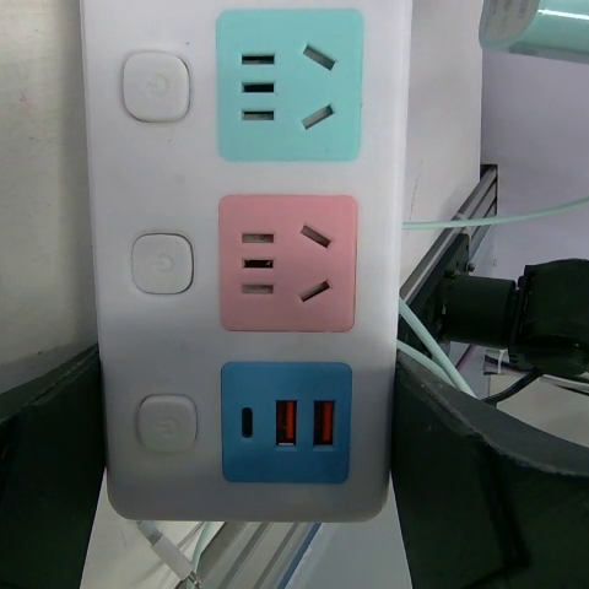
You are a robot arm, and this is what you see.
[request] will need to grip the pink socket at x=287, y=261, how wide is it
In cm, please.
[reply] 3.2cm or so.
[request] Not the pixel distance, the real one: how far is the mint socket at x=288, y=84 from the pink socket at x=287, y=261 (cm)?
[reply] Straight line: 4.0cm.
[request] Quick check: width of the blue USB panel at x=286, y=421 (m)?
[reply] Somewhere near 0.032m.
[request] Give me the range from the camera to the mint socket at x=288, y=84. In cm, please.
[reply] Looks like 10.7cm.
